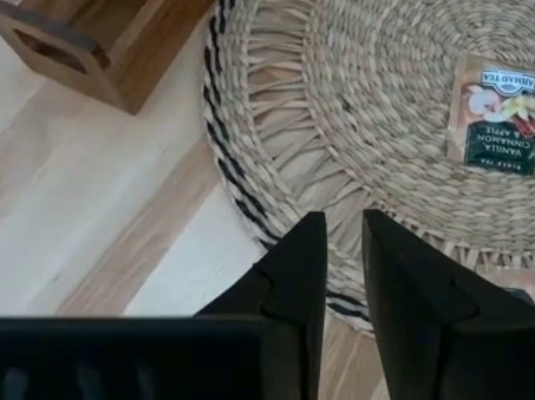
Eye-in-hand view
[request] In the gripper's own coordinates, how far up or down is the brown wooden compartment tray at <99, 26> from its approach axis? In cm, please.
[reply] Up 3.5 centimetres.
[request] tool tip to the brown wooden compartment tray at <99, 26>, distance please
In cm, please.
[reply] Approx. 25.3 centimetres.
